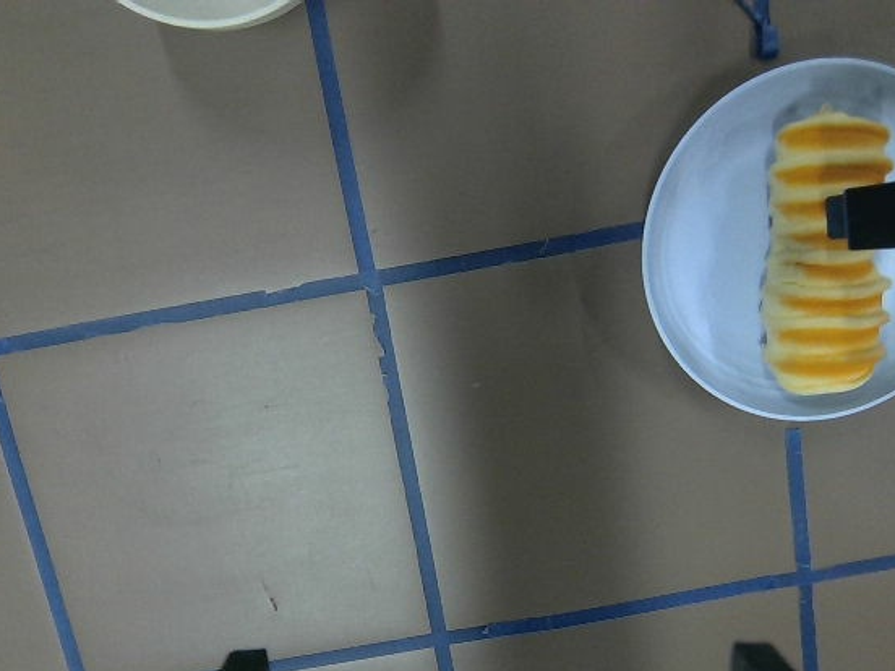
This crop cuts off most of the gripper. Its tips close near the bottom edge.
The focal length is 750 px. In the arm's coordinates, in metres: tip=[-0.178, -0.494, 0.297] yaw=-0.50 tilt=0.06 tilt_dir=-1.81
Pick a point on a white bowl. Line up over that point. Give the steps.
White bowl: at (704, 243)
Where the gripper would land: (453, 401)
Gap right in the image ≈ 0.149 m
Gap up in the image ≈ 0.092 m
Image right, in the arm's axes = (cos(yaw), sin(yaw)) = (cos(-0.50), sin(-0.50)) = (0.878, -0.479)
Image up, in the arm's axes = (-sin(yaw), cos(yaw)) = (0.479, 0.878)
Move = gap right × image right + gap up × image up = 0.149 × (0.878, -0.479) + 0.092 × (0.479, 0.878) = (0.175, 0.009) m
Goal = tip + move = (-0.178, -0.494) + (0.175, 0.009) = (-0.003, -0.485) m
Distance to move = √(0.175² + 0.009²) = 0.175 m
Lined up before the move (within 0.02 m)? 0.175 ≥ 0.02, so no
